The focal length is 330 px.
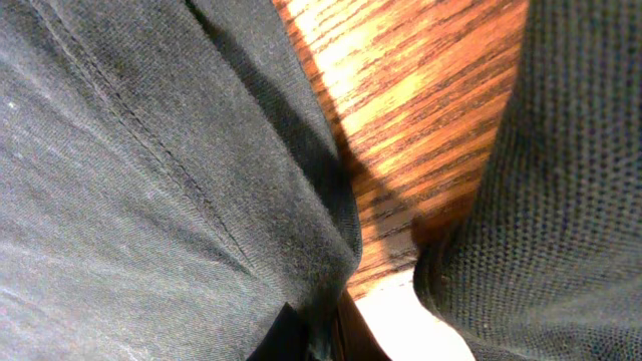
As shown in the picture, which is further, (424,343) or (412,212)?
(424,343)

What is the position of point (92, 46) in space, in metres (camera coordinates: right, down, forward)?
(-0.048, -0.028, 0.068)

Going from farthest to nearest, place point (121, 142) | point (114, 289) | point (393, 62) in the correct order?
point (114, 289)
point (121, 142)
point (393, 62)

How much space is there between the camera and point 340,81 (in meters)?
0.062

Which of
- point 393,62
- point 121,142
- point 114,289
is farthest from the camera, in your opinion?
point 114,289

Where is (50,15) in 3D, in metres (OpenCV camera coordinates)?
(-0.056, -0.034, 0.067)

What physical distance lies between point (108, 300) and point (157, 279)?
0.117 ft

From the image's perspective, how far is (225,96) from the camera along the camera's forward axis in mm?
68

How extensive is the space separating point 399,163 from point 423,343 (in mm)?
62

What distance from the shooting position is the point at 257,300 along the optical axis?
103 millimetres

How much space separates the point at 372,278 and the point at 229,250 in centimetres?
4.0

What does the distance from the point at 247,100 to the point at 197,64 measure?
0.040 ft

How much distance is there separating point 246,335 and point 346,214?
71 mm

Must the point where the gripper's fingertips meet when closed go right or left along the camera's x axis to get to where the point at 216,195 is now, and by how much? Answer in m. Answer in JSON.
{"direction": "left", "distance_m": 0.025}

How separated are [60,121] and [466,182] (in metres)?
0.100

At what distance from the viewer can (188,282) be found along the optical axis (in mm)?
108

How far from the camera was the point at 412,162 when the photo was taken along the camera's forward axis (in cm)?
6.8

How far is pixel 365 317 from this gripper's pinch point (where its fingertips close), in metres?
0.016

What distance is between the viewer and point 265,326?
4.32 inches

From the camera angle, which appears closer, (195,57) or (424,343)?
(195,57)

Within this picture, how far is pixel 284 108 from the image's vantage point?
0.066 meters

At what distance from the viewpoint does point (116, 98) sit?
72 mm

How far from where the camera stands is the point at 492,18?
5.2 cm

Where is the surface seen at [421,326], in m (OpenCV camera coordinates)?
(0.030, 0.042, 0.093)

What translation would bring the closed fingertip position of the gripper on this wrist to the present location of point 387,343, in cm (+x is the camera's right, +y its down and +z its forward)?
(2.2, 1.6, 0.6)

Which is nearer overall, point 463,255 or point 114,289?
point 463,255

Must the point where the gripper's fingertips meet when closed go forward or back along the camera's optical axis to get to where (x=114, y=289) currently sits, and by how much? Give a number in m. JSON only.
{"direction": "forward", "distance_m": 0.028}
